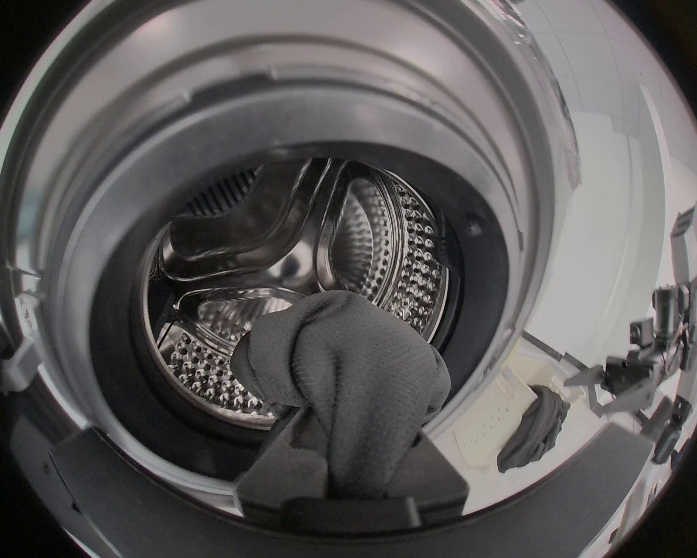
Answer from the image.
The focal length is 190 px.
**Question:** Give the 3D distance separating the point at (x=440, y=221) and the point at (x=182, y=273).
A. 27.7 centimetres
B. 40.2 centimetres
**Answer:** B. 40.2 centimetres

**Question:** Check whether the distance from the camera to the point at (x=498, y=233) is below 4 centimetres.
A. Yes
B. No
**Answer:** B. No

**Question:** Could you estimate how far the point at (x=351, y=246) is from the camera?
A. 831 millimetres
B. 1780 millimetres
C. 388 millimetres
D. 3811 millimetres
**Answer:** C. 388 millimetres

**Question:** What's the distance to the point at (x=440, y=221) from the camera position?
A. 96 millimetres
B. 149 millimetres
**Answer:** B. 149 millimetres

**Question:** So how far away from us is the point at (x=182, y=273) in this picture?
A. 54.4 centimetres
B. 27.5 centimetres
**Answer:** B. 27.5 centimetres

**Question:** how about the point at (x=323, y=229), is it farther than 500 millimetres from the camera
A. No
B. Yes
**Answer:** A. No

